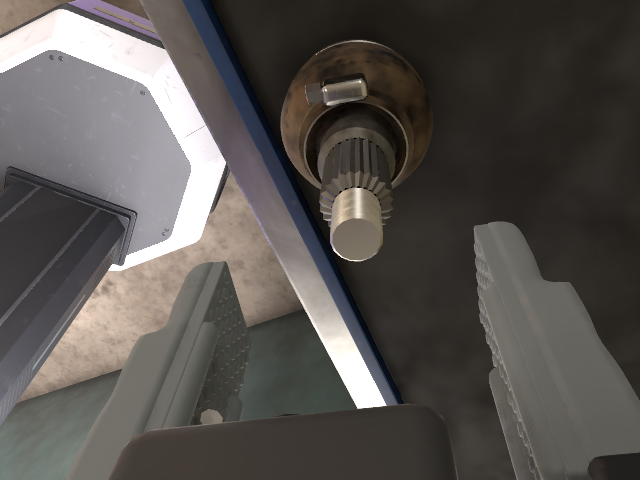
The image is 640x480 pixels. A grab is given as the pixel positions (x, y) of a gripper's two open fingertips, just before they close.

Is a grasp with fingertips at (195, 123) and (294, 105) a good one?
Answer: No

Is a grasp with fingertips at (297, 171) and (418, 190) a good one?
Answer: Yes

